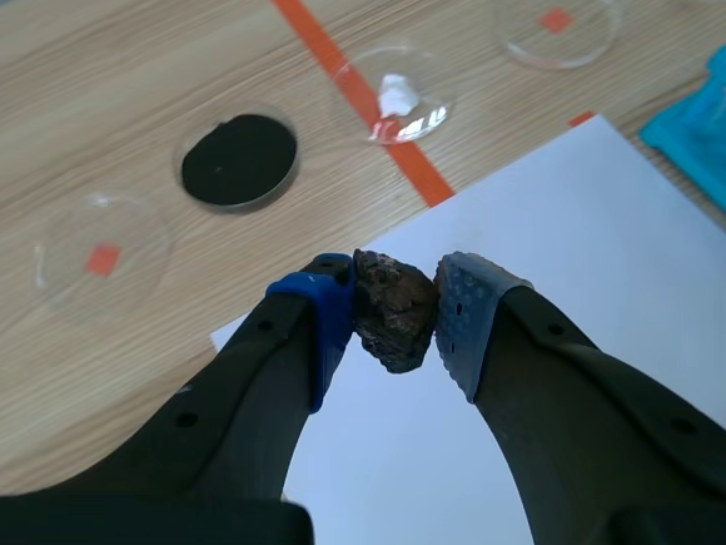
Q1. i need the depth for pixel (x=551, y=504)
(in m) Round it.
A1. Roughly 0.10 meters.

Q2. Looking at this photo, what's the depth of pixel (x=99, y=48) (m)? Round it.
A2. Roughly 0.40 meters.

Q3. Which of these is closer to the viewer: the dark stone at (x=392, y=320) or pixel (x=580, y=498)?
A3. Pixel (x=580, y=498).

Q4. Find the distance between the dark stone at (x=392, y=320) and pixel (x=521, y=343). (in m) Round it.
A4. Roughly 0.04 meters.

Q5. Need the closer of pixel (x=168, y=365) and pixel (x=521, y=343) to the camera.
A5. Pixel (x=521, y=343).

